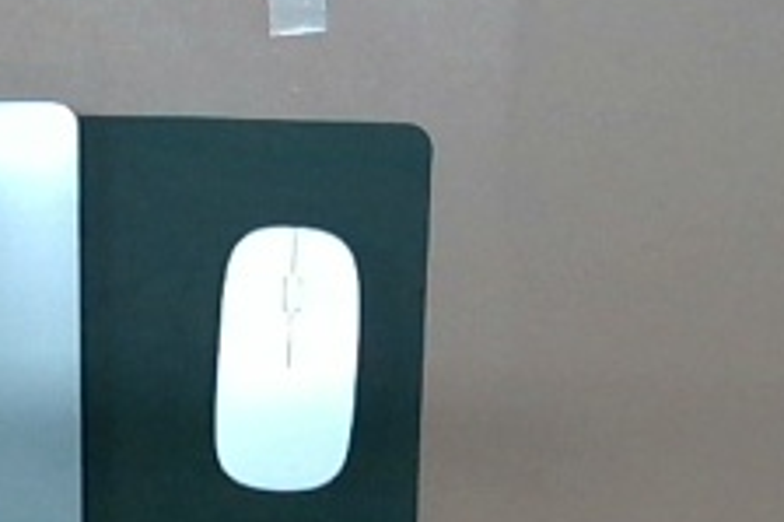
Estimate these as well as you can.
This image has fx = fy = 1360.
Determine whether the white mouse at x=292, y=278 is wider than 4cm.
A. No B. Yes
B. Yes
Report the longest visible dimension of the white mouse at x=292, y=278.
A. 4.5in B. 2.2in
A. 4.5in
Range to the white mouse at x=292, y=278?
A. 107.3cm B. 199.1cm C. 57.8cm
C. 57.8cm
